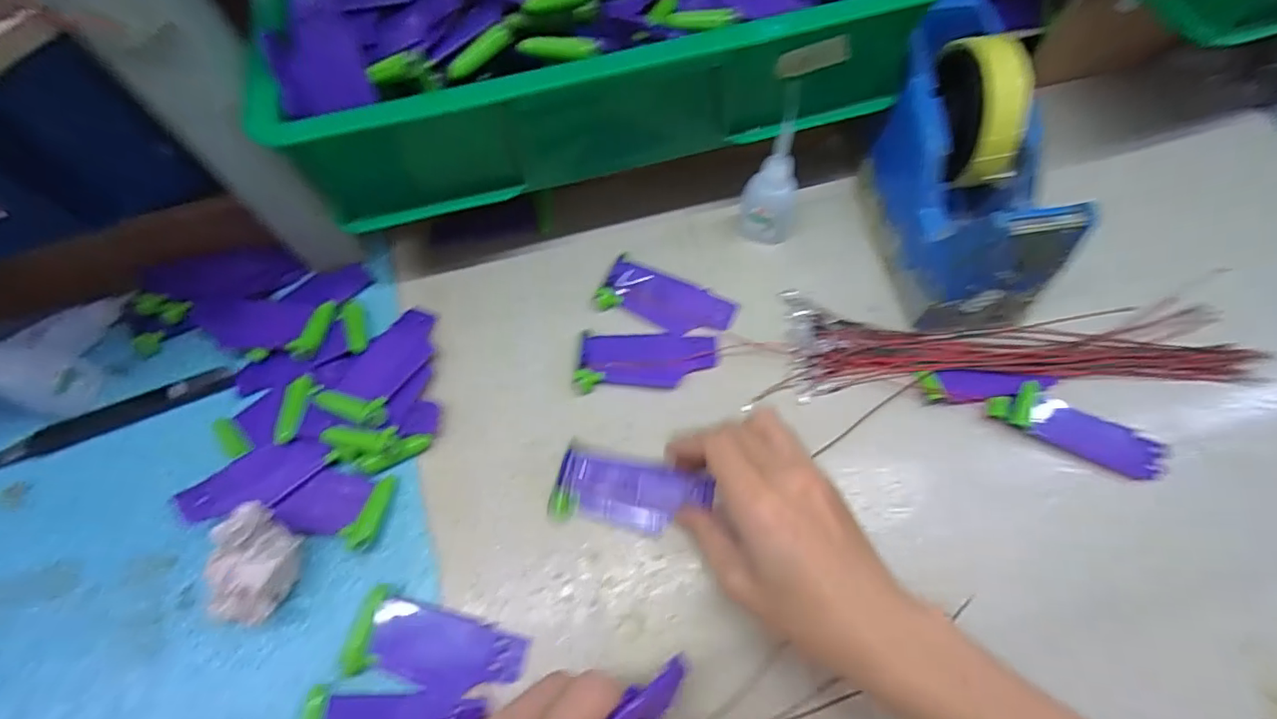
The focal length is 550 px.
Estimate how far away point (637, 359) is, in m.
0.34
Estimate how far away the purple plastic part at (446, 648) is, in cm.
28.3
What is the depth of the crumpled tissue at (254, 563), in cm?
27.9
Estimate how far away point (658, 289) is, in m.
0.36
